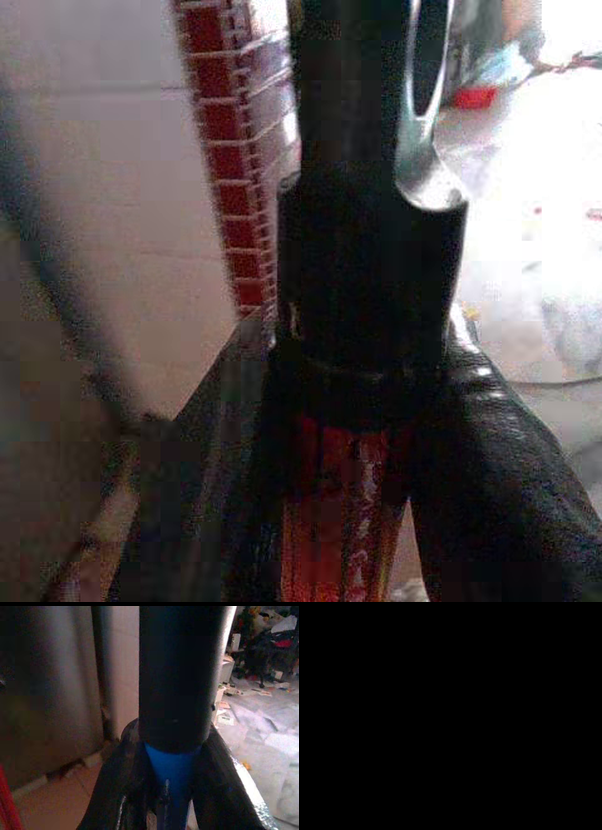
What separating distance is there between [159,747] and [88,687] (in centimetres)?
89.8

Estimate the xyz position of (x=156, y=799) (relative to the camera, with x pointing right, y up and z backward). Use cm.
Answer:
(0.3, -3.3, -7.4)

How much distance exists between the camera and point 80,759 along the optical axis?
1040mm

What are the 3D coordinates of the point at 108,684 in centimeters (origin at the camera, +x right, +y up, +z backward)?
(-21.6, 16.8, -100.5)

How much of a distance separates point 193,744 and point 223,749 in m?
0.014

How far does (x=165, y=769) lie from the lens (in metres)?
0.065

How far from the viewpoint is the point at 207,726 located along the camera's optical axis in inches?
2.47

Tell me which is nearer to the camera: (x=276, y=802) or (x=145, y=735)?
(x=145, y=735)

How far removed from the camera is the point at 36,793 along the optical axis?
91.9 cm

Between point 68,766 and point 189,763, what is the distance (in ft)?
3.686

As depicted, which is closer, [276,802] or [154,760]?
[154,760]

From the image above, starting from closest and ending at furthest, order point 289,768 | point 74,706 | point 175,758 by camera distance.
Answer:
1. point 175,758
2. point 74,706
3. point 289,768

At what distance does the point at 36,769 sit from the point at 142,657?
3.301 feet

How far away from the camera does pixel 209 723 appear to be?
0.063 meters

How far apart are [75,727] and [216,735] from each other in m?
0.944

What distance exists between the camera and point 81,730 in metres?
0.963

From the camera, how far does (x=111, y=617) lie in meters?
0.826

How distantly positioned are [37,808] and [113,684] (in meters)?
0.678

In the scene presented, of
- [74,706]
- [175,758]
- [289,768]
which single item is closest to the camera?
[175,758]

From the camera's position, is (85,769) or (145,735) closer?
(145,735)

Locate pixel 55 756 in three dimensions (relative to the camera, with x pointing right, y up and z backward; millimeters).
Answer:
(-451, -197, -919)

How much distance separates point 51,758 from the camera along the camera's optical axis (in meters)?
0.911

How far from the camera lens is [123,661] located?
0.852 meters
